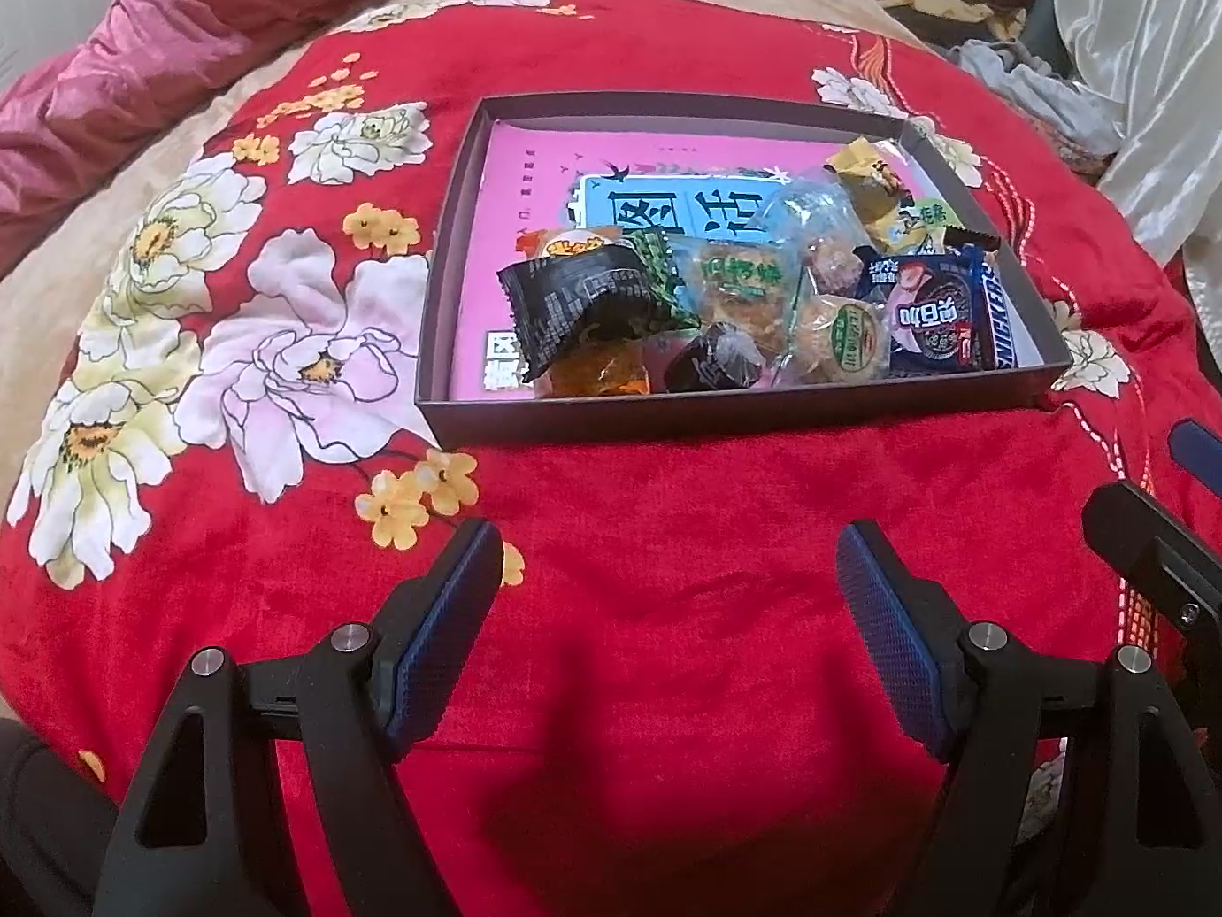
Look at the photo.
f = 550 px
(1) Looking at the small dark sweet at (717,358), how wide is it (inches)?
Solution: Approximately 1.3 inches.
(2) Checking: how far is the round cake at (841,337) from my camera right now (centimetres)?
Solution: Approximately 19.7 centimetres.
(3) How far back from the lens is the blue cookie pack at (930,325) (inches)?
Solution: Approximately 8.6 inches.
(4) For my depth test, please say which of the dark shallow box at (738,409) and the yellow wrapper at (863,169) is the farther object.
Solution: The yellow wrapper.
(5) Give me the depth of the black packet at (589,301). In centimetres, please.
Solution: Approximately 17.5 centimetres.
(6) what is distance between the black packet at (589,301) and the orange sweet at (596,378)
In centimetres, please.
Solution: Approximately 3.2 centimetres.
